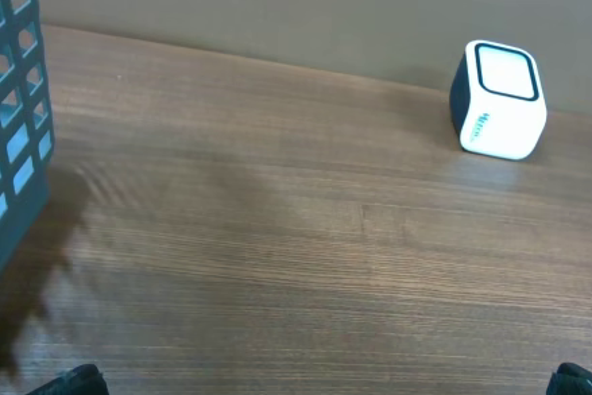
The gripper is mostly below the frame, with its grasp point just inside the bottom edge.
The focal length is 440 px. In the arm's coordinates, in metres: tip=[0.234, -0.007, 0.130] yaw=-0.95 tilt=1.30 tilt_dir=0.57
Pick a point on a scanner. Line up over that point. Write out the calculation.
Scanner: at (502, 100)
Where the gripper would land: below the image
Error right in the image ≈ 0.200 m
Error up in the image ≈ 0.393 m
Image right, in the arm's axes = (cos(yaw), sin(yaw)) = (cos(-0.95), sin(-0.95)) = (0.582, -0.813)
Image up, in the arm's axes = (-sin(yaw), cos(yaw)) = (0.813, 0.582)
Move = error right · image right + error up · image up = 0.200 · (0.582, -0.813) + 0.393 · (0.813, 0.582) = (0.436, 0.066) m
New position = tip + move = (0.234, -0.007) + (0.436, 0.066) = (0.670, 0.059) m
Distance to move = √(0.436² + 0.066²) = 0.441 m
Already lined up (within 0.02 m)? 0.441 ≥ 0.02, so no
